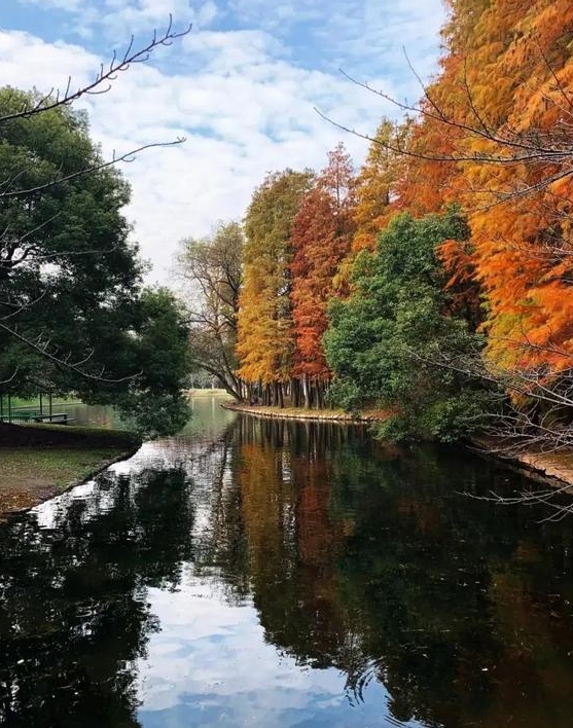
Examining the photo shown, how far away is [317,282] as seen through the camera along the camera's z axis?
104ft

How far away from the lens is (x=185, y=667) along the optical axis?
553 centimetres

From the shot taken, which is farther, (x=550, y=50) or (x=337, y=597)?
(x=550, y=50)

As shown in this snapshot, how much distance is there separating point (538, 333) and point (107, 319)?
12464 millimetres

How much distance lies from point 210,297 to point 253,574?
36.7 m

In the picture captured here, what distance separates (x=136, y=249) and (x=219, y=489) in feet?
30.0

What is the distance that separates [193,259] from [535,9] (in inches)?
1340

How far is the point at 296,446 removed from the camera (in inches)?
819

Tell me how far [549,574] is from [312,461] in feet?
33.2

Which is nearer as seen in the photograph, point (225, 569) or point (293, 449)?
point (225, 569)

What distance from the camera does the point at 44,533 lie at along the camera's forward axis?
927 cm

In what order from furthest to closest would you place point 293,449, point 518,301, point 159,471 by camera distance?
point 293,449
point 159,471
point 518,301

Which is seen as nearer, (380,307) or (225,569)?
(225,569)

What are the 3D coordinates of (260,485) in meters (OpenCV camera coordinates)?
(-0.57, 2.70, 13.59)

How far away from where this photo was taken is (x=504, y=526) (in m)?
9.67

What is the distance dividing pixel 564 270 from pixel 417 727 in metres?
6.86

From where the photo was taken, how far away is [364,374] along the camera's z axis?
1940cm

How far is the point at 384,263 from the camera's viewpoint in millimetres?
20169

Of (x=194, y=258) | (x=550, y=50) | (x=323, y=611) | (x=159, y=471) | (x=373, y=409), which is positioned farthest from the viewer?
(x=194, y=258)

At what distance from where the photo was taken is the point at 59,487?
486 inches

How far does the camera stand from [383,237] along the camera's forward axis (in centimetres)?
2017

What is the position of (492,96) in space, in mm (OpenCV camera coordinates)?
(3739, -4871, 10928)

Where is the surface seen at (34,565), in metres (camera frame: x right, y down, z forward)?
(-3.20, 2.55, 7.79)
